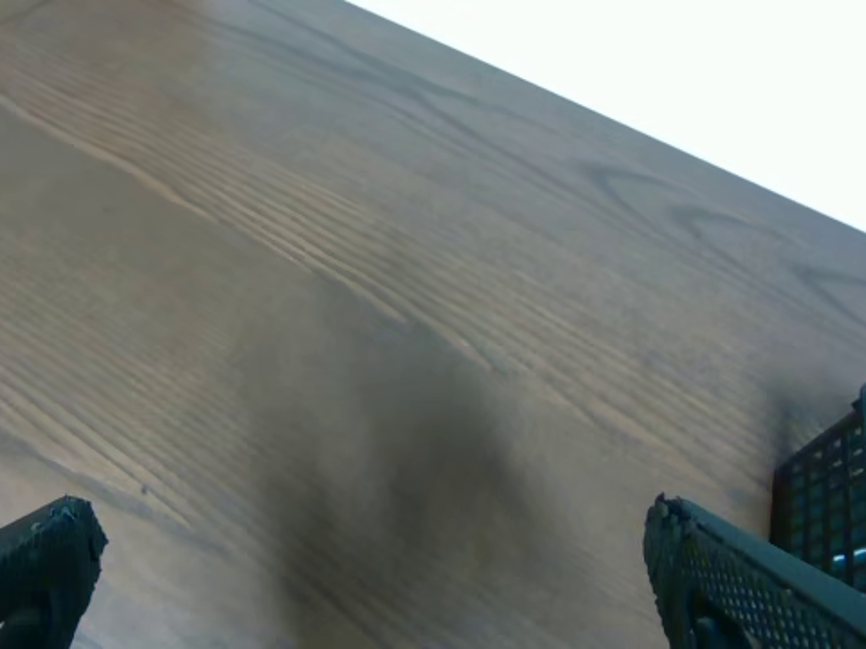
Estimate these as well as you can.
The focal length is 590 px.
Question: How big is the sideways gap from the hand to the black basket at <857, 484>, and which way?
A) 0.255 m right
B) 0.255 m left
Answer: A

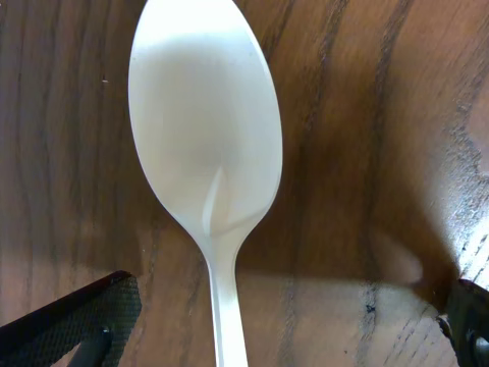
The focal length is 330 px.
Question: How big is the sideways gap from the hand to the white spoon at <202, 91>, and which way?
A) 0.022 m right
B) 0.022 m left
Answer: B

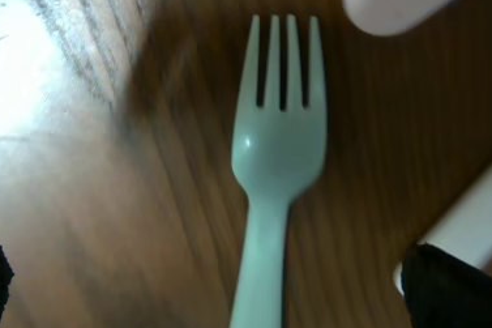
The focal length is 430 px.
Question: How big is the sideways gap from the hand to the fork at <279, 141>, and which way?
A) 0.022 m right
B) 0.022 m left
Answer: A

